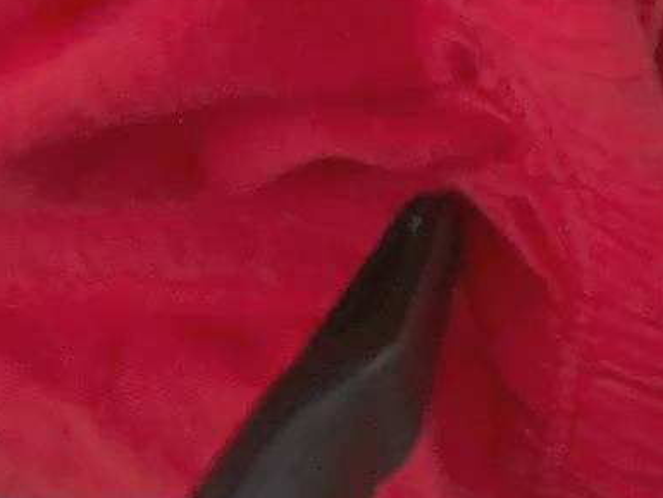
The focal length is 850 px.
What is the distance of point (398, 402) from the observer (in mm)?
87

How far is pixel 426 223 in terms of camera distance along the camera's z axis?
0.103 metres

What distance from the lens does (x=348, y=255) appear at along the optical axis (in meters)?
0.120

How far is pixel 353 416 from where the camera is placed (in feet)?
0.267

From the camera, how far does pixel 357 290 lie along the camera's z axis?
9.4cm

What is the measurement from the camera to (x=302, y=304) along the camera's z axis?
0.125 m

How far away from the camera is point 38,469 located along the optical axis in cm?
14.6

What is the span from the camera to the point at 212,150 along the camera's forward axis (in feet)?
0.399

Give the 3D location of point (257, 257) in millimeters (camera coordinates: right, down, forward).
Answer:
(-9, 1, 127)

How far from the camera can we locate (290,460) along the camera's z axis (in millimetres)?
77

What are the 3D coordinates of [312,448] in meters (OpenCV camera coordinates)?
(-0.001, 0.016, 0.078)
